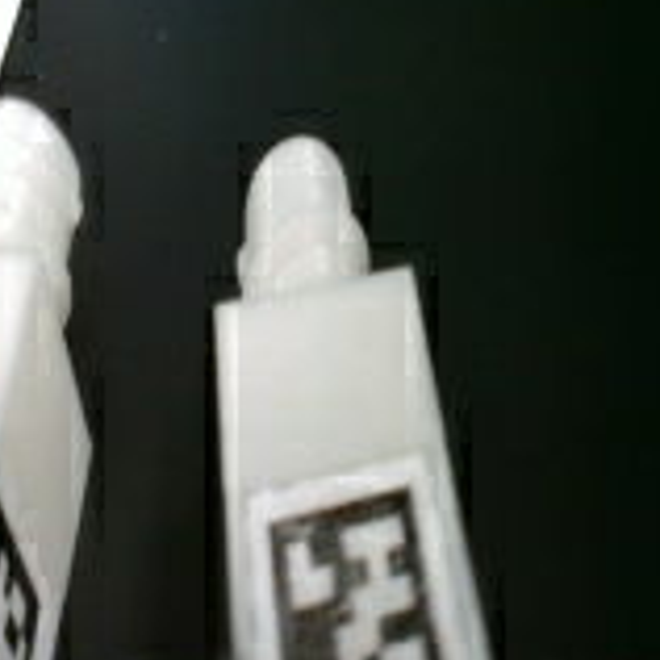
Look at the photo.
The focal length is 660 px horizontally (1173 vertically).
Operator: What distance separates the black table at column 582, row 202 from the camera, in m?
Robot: 0.149 metres
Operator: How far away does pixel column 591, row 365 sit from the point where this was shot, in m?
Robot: 0.132 metres
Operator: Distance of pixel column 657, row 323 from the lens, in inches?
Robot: 5.3 inches
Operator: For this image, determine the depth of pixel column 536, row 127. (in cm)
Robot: 15.8 centimetres
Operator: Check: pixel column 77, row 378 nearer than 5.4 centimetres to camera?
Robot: No
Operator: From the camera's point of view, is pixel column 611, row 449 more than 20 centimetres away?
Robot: No
